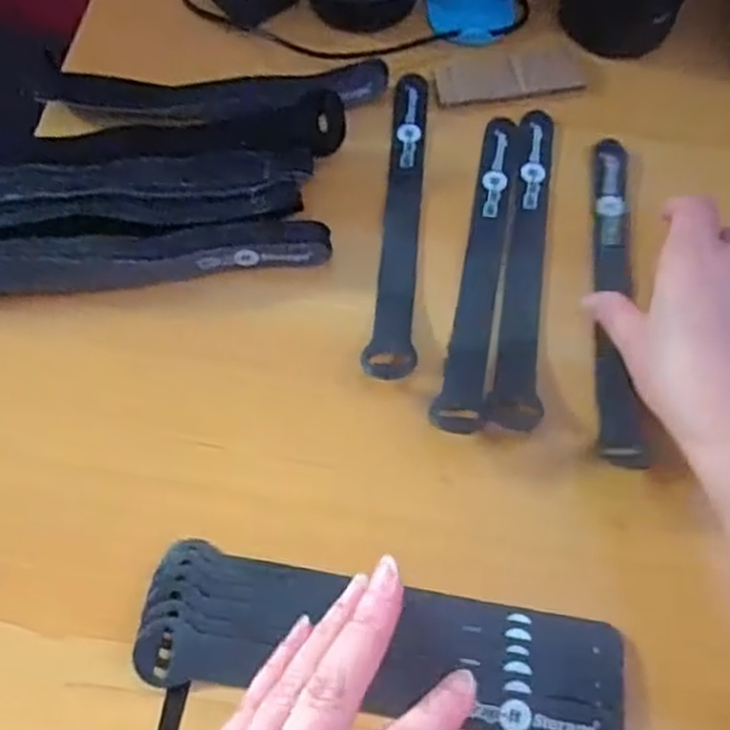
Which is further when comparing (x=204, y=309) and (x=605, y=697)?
(x=204, y=309)

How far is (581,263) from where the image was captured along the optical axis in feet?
1.339

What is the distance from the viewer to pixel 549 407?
368 millimetres

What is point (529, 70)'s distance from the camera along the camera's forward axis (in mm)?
473

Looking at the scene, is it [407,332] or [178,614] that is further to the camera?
[407,332]

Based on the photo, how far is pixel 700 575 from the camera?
32.6 centimetres

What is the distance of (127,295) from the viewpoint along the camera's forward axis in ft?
1.280

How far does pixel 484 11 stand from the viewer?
48.4cm

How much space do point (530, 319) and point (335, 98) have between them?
16.2 cm

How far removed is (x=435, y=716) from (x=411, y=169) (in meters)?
0.295

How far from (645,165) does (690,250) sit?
0.128m

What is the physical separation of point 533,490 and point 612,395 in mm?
62

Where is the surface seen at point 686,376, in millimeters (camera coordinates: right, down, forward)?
(128, 5, 301)

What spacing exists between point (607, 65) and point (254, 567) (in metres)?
0.376

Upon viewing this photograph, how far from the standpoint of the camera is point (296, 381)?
38.7 centimetres

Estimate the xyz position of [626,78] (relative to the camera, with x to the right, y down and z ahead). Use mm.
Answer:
(164, -180, 476)

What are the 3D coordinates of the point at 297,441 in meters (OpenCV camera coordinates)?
(-0.034, 0.038, 0.379)

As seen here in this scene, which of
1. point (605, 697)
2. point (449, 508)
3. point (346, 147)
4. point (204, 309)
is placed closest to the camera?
point (605, 697)

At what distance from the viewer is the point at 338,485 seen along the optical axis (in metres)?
0.369

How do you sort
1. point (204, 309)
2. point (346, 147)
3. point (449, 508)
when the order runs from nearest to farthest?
point (449, 508) < point (204, 309) < point (346, 147)

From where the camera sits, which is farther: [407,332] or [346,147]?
[346,147]

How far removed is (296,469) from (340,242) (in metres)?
0.124

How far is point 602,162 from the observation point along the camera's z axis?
439 millimetres
